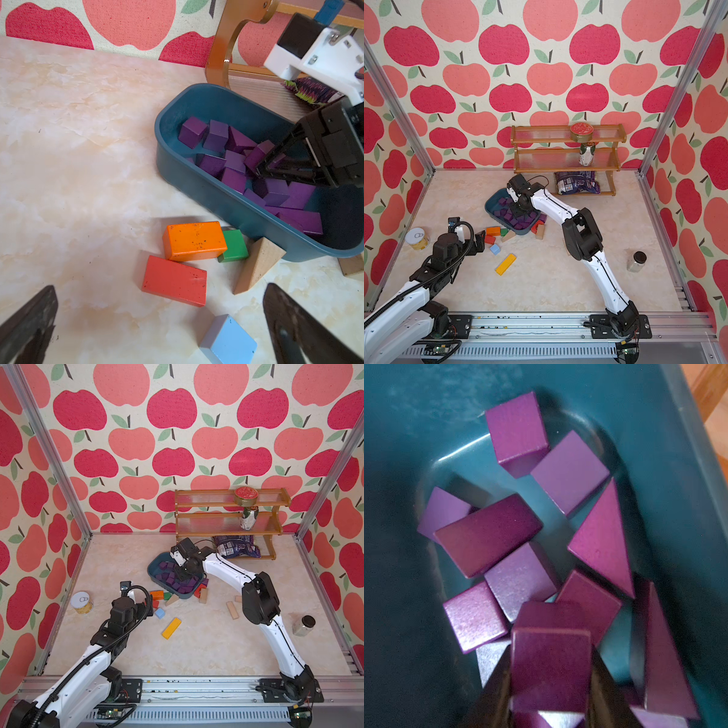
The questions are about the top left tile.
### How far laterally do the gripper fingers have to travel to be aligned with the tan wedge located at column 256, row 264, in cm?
9.7 cm to the right

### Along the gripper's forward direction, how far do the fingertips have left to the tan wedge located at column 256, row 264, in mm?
80 mm

